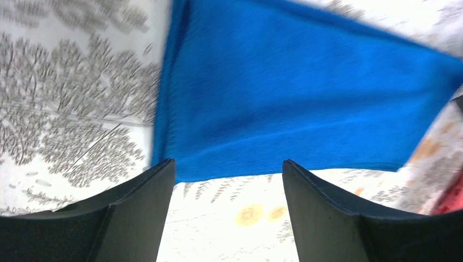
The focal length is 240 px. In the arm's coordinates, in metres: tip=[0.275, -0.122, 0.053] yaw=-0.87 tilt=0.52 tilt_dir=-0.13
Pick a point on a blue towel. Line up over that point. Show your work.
Blue towel: at (295, 84)
Spot straight below the gripper: (206, 130)
Error right in the image: about 0.079 m
Error up in the image: about 0.027 m
Image right, in the arm's axes = (cos(yaw), sin(yaw)) = (cos(-0.87), sin(-0.87)) = (0.645, -0.764)
Image up, in the arm's axes = (-sin(yaw), cos(yaw)) = (0.764, 0.645)
Move = error right * image right + error up * image up = 0.079 * (0.645, -0.764) + 0.027 * (0.764, 0.645) = (0.072, -0.043) m
Goal = tip + move = (0.275, -0.122) + (0.072, -0.043) = (0.347, -0.165) m
Distance to move = sqrt(0.072^2 + (-0.043)^2) = 0.084 m
Lined up before the move (within 0.02 m)? 0.084 >= 0.02, so no
